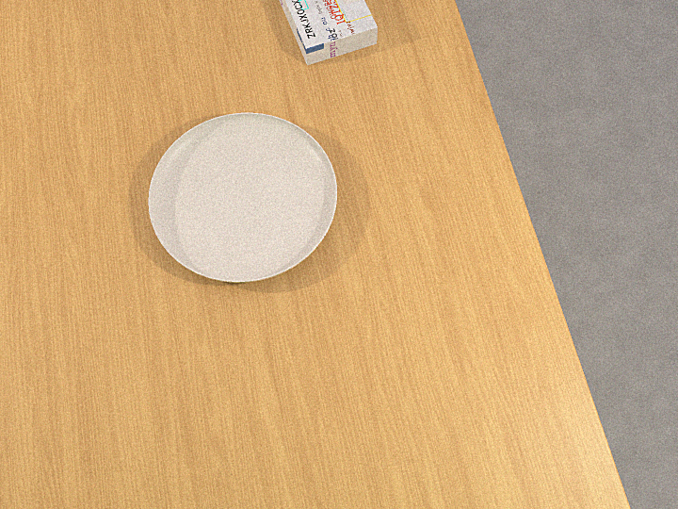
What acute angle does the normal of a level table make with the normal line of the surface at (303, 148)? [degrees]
26 deg
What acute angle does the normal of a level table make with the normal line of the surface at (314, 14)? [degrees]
0 deg
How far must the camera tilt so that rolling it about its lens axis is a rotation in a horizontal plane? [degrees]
22 deg
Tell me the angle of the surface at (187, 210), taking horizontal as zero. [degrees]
0 deg
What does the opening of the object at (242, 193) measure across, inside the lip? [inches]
10 inches
